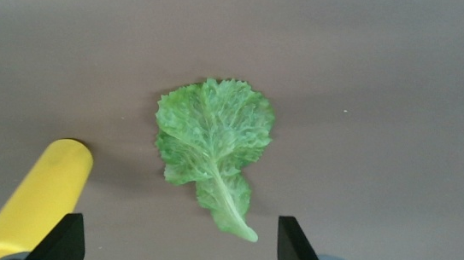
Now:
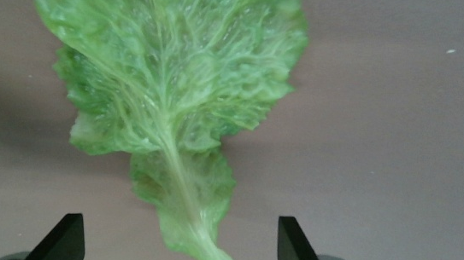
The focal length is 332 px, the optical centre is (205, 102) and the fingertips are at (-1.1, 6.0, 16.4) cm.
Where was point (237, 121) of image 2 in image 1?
[247, 158]
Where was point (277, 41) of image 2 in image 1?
[261, 119]
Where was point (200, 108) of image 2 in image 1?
[229, 154]
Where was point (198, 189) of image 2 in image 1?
[232, 196]
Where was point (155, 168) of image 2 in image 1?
[210, 187]
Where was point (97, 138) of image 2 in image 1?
[179, 176]
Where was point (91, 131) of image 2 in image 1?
[173, 173]
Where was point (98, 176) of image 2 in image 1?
[175, 198]
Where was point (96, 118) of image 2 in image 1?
[175, 166]
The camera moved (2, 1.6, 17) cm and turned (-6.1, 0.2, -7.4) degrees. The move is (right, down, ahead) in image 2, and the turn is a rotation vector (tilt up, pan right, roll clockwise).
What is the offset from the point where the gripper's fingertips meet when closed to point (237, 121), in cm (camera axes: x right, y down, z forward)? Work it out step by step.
Same point in image 1: (247, 158)
Lens distortion: small
With the camera's turn undone = (247, 158) rotated by (6.1, -0.2, 7.4) degrees = (240, 127)
Parallax in y = 127 - 121 = 6 px, too small to triangulate
Depth: about 16.8 cm
Right of the camera = (x - centre x) * depth / focal length = (237 - 205) * 16.8 / 332 = 1.6 cm
Down from the camera = (y - centre y) * depth / focal length = (121 - 102) * 16.8 / 332 = 1.0 cm
Offset = (right, down, depth) - fingertips = (1.6, 1.0, 16.8) - (-1.1, 6.0, 16.4) = (2.7, -5.0, 0.4) cm
If I closed now, would that point be between the fingertips? no
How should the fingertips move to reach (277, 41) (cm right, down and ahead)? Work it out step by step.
Same point in image 1: (261, 119)
Lens distortion: small
With the camera's turn undone = (261, 119) rotated by (6.1, -0.2, 7.4) degrees = (259, 91)
Parallax in y = 91 - 41 = 50 px
Pixels from centre = 91 - 102 = -11 px
Depth = (focal length * move down - pixels from centre * move ahead) / parallax = (332 * 1.6 - (-11) * 17) / 50 = (531.2 - (-187)) / 50 = 718.2 / 50 = 14.4 cm
Right of the camera = (x - centre x) * depth / focal length = (277 - 205) * 14.4 / 332 = 3.1 cm
Down from the camera = (y - centre y) * depth / focal length = (41 - 102) * 14.4 / 332 = -2.6 cm
Offset = (right, down, depth) - fingertips = (3.1, -2.6, 14.4) - (-1.1, 6.0, 16.4) = (4.2, -8.6, -2.0) cm
If I closed now, would that point be between the fingertips? no
